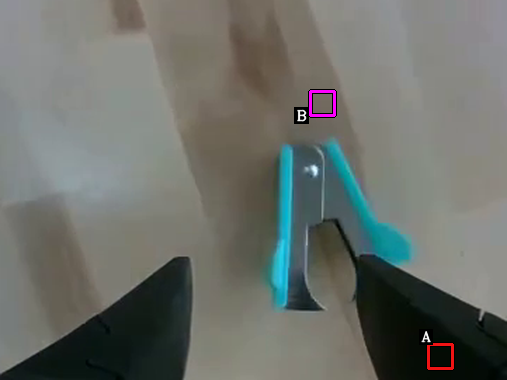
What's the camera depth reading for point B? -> 16.7 cm.
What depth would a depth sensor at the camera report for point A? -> 7.1 cm.
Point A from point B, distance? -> 11.2 cm.
